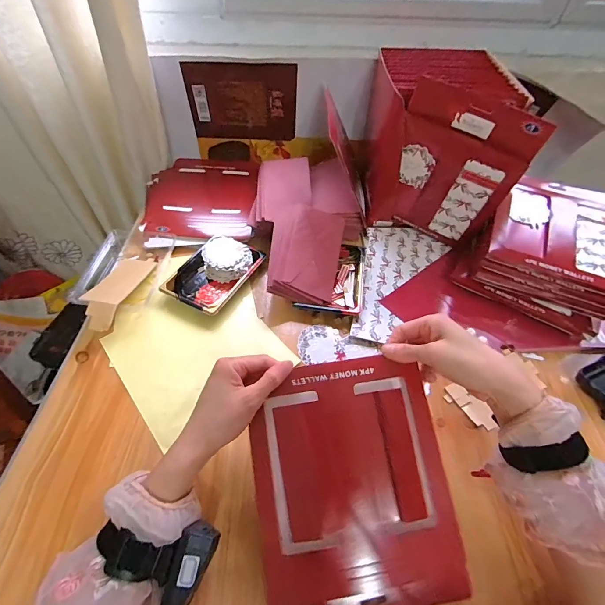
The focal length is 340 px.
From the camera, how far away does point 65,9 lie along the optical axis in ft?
1.88

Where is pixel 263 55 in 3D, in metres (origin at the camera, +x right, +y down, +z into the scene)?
(-0.078, -0.491, 0.684)

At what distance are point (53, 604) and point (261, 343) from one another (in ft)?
1.12

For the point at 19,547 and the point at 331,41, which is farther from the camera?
the point at 331,41

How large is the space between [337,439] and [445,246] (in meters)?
0.46

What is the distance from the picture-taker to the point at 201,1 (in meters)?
0.67

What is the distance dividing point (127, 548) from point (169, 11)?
34.69 inches

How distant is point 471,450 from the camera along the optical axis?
0.42 m

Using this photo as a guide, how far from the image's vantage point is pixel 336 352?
20.07 inches

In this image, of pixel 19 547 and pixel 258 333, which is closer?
pixel 19 547

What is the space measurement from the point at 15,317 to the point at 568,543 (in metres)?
1.31

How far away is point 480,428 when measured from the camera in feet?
1.47

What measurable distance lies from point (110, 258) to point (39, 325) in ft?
2.25

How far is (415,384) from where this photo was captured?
0.37m

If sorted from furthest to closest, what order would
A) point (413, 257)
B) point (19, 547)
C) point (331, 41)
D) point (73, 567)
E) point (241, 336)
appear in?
point (331, 41) → point (413, 257) → point (241, 336) → point (19, 547) → point (73, 567)

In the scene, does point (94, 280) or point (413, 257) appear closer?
point (94, 280)

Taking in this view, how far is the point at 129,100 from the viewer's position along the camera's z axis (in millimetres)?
649

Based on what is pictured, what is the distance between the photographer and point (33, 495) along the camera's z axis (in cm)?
37.1

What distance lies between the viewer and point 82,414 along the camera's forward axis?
43.2cm

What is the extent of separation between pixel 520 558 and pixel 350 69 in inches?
31.86

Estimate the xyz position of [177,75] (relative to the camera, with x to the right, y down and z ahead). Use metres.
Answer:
(-0.255, -0.461, 0.693)

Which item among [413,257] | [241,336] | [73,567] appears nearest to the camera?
[73,567]

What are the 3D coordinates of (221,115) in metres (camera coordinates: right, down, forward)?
(-0.183, -0.418, 0.765)
